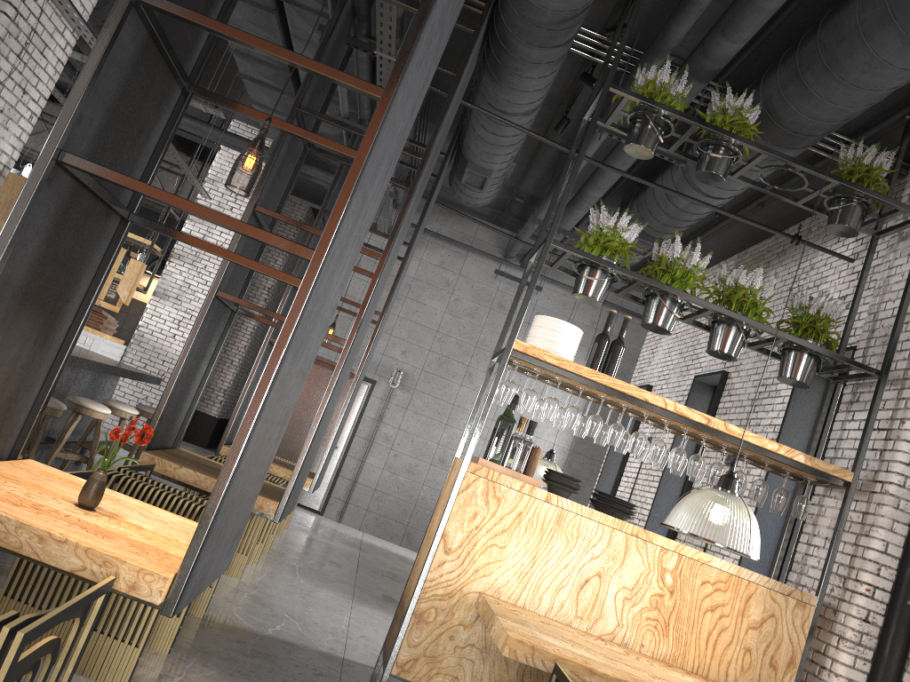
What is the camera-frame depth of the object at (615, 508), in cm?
499.4
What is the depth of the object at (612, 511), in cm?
499.1
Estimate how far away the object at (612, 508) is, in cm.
499.2
